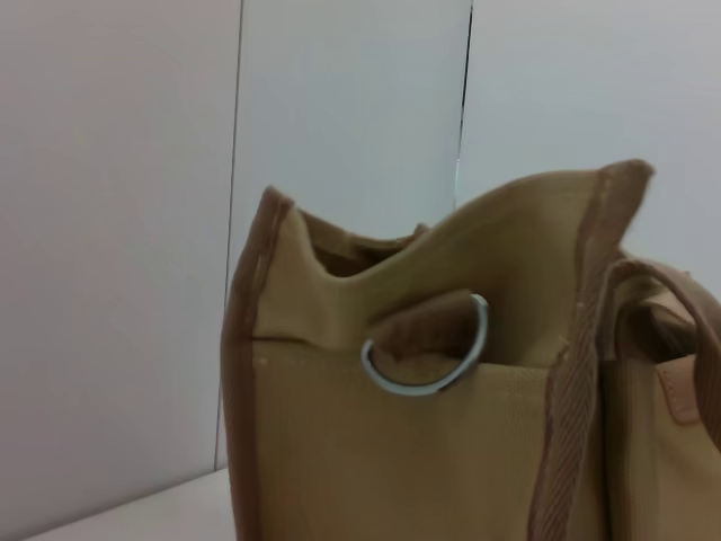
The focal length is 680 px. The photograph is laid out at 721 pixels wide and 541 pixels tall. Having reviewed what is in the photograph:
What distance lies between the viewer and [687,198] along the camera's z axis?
75.8 centimetres

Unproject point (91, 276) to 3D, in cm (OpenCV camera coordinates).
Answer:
(-17.4, 0.2, 46.0)

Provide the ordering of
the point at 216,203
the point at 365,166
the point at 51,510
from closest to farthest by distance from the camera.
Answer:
1. the point at 51,510
2. the point at 216,203
3. the point at 365,166

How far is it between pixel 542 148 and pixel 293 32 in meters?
0.367

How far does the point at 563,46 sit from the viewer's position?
80.6 cm

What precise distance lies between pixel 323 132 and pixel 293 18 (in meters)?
0.102

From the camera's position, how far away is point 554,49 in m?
0.811

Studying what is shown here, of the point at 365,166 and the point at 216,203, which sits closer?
the point at 216,203

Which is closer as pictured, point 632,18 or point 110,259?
point 110,259

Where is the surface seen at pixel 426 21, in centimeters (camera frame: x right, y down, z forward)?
(8.1, -27.8, 76.3)

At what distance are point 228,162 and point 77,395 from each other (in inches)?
8.22

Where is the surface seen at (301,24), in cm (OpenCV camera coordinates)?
(-4.5, -21.7, 60.0)

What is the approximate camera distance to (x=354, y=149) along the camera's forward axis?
68.0 cm

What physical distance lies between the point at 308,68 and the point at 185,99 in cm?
14.5

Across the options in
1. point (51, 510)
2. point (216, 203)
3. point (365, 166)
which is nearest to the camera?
point (51, 510)

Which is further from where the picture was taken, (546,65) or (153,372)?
(546,65)

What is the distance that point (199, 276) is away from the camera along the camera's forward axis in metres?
0.536

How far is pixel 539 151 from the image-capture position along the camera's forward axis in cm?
82.8

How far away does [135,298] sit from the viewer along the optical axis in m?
0.490

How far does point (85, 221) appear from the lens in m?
0.452

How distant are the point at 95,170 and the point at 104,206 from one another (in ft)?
0.080

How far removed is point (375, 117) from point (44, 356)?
40.5cm

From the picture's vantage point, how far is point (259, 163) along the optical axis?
1.893 ft
